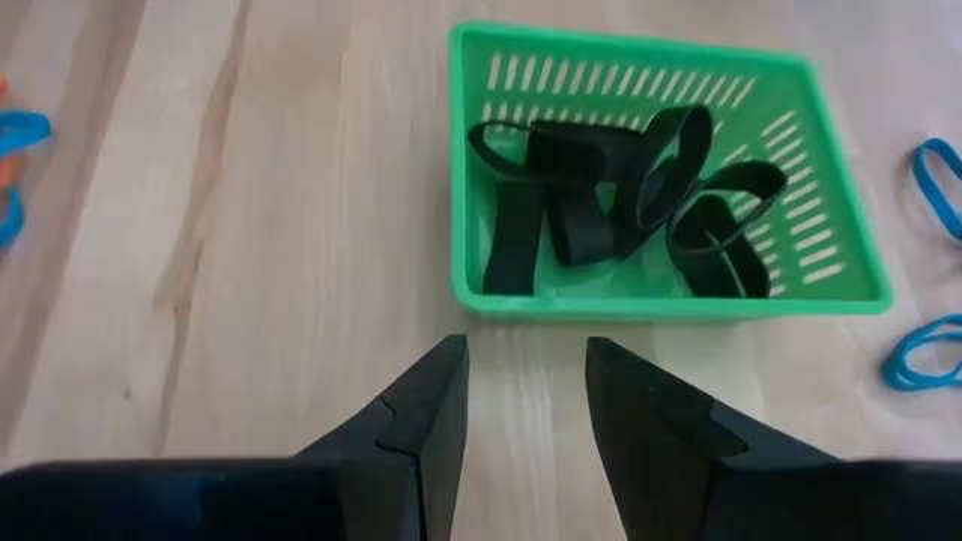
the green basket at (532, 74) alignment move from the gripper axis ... 0.9 centimetres to the right, then 6.2 centimetres up.
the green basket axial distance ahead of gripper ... 11.9 centimetres.
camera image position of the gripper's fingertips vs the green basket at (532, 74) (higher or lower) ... Lower.
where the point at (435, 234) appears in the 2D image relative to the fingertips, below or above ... Above.
